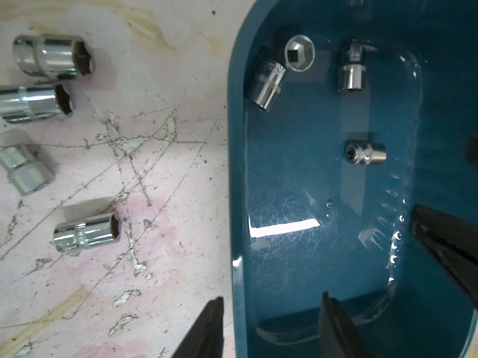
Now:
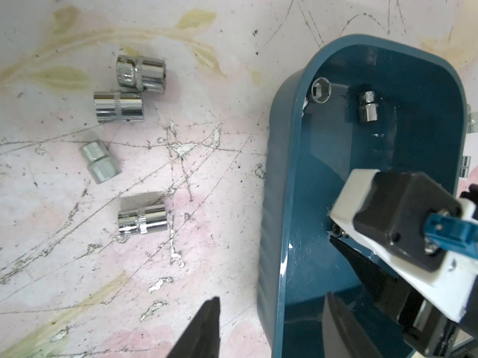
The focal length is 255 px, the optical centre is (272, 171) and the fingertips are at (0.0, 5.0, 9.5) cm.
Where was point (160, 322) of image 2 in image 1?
[133, 336]
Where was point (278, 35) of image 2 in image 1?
out of view
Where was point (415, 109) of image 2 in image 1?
[448, 65]
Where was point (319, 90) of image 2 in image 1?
[302, 53]
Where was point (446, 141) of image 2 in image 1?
out of view
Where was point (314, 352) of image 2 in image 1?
out of view
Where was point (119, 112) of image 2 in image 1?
[27, 108]
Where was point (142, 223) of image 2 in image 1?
[82, 237]
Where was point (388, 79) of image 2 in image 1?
[403, 24]
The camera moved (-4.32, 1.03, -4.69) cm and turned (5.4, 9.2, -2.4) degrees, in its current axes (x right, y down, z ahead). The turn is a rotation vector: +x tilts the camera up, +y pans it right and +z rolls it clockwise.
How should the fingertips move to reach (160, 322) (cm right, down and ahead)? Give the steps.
Same point in image 1: (133, 336)
Lens distortion: small
Without the rotation = (133, 336) rotated by (-5.4, -9.2, 2.4) degrees = (51, 387)
Parallax in x = 51 - 160 = -109 px
Pixels from centre = 51 - 272 = -221 px
Depth = (focal length * move right - pixels from centre * move ahead) / parallax = (255 * (-4.32) - (-221) * (-4.69)) / (-109) = (-1101.6 - 1036.49) / (-109) = -2138.09 / (-109) = 19.6 cm
Right of the camera ~ -8.6 cm
Down from the camera ~ 10.9 cm
From the fingertips = (right, down, depth) - fingertips = (-8.6, 10.9, 19.6) - (0.0, 5.0, 9.5) = (-8.6, 5.9, 10.1) cm
Between the fingers? no
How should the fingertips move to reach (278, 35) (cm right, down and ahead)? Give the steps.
Same point in image 1: out of view, so can't triangulate
Depth ~ 20.1 cm
Right of the camera ~ 0.5 cm
Down from the camera ~ -10.0 cm
From the fingertips = (right, down, depth) - fingertips = (0.5, -10.0, 20.1) - (0.0, 5.0, 9.5) = (0.5, -15.0, 10.6) cm
Between the fingers? no
